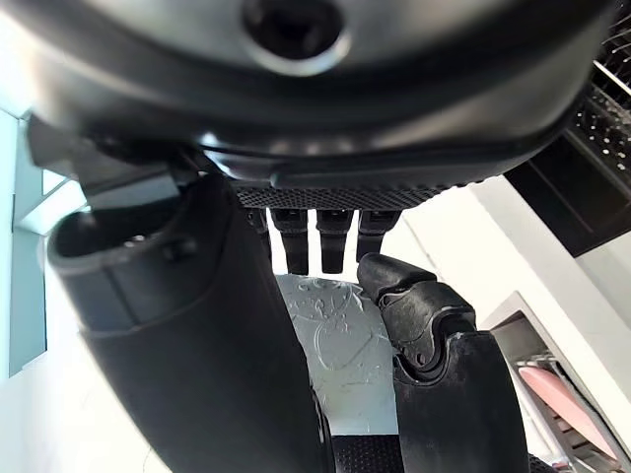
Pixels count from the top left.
From the lens, the spot at pixel column 356, row 204 is about 82 mm away.
Ranking the spot at pixel column 368, row 369 and the spot at pixel column 113, row 222 by depth, the farther comes out as the spot at pixel column 368, row 369.
In terms of distance to the camera, between the spot at pixel column 284, row 384 and the spot at pixel column 210, row 77 the larger belongs to the spot at pixel column 284, row 384.
The scene depth at the spot at pixel column 119, row 291 is 48 mm.
The 3D distance between the spot at pixel column 119, row 291 and the spot at pixel column 368, row 369 comes to 66 mm.
In this image, the depth of the spot at pixel column 335, row 93 is roughly 48 mm.
